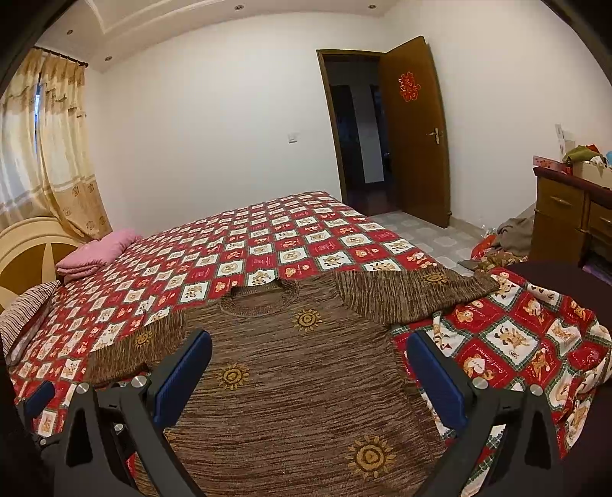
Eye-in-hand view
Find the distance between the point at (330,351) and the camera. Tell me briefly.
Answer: The depth of the point at (330,351) is 1.1 feet.
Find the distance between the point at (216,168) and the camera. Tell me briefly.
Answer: The depth of the point at (216,168) is 6.6 feet.
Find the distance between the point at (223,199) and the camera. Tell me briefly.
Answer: The depth of the point at (223,199) is 7.0 feet.
